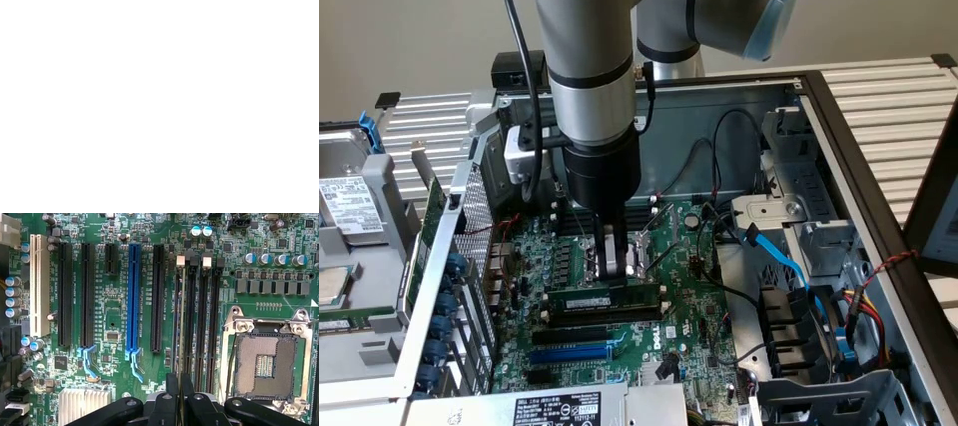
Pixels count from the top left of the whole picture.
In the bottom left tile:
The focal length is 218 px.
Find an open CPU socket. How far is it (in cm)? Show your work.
Pixel: (264, 365)
Endpoints: (221, 355), (310, 362)
Apparent size = sqrt((310 - 221)^2 + (362 - 355)^2) = 89 px
True size: about 7.7 cm
Depth = focal length * true size / apparent size = 218 * 7.7 / 89 = 18.9 cm
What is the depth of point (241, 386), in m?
0.190
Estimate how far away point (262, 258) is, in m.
0.177
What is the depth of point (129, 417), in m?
0.087
